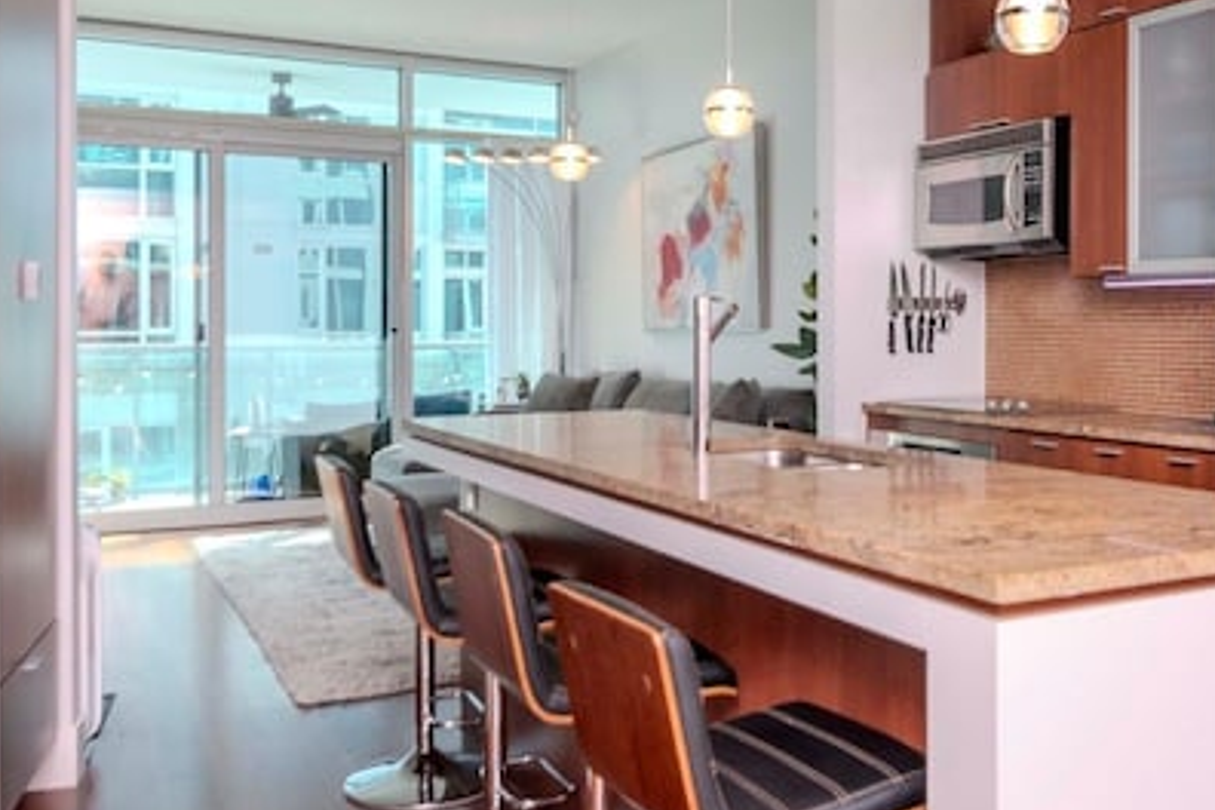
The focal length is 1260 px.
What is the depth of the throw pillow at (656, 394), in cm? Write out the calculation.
Edge pixels: (625, 399), (689, 406)
Physical size ≈ 34.3 cm
Apparent size = √((689 − 625)² + (406 − 399)²) = 64 px
Distance = focal length × physical size / apparent size = 1260 × 34.3 / 64 = 675.3 cm
